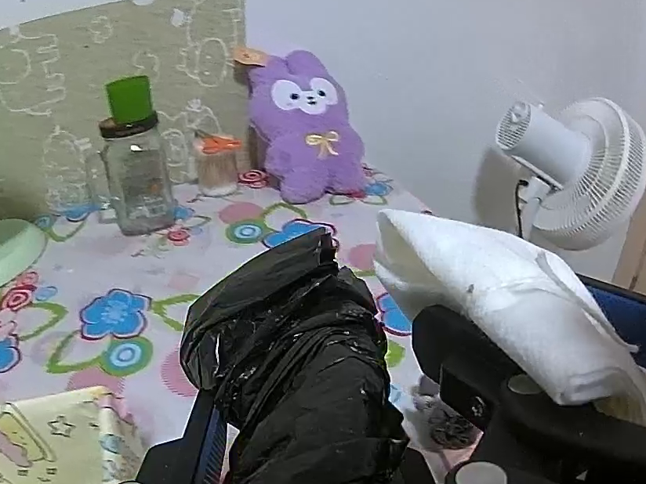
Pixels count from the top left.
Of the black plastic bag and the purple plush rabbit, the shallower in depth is the black plastic bag.
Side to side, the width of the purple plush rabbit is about 0.118 meters.
